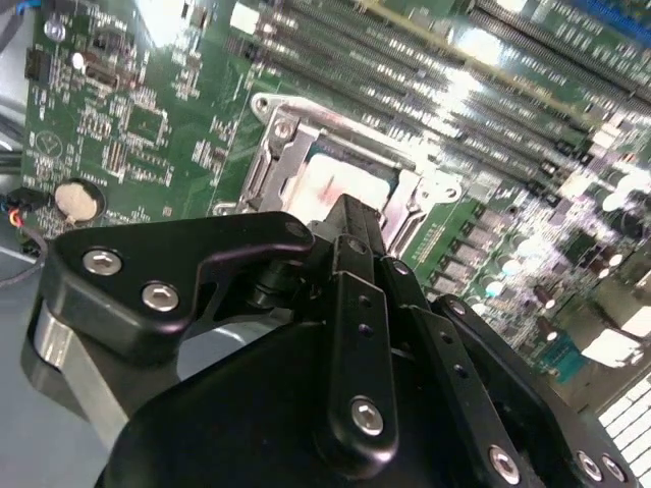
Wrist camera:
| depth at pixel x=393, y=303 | 11.1 cm |
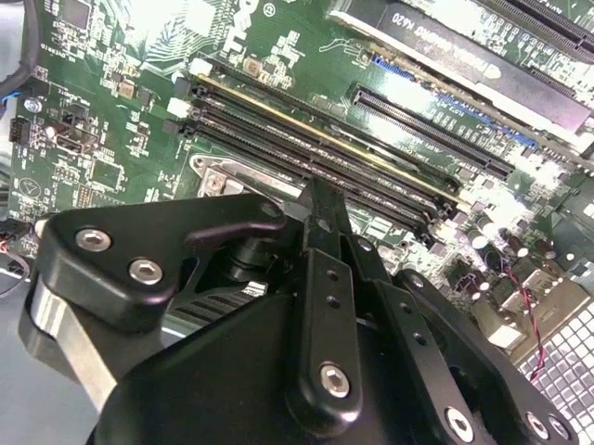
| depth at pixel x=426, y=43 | 10.5 cm |
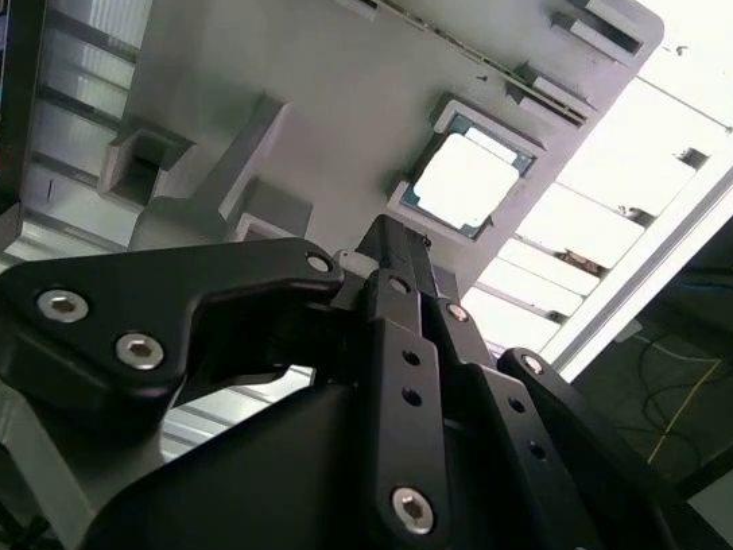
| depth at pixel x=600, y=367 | 144.2 cm |
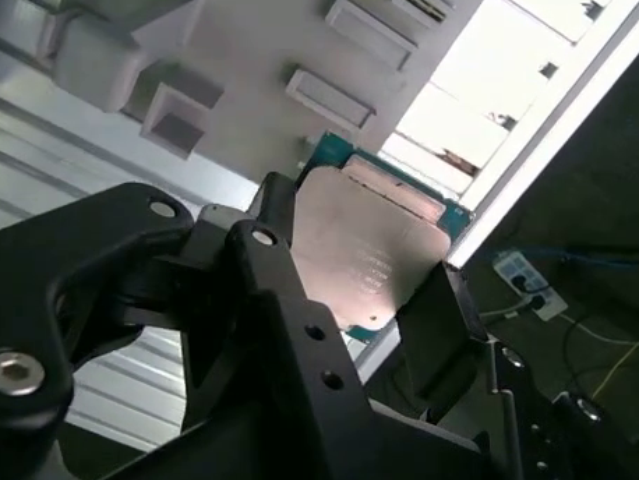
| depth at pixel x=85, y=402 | 53.3 cm |
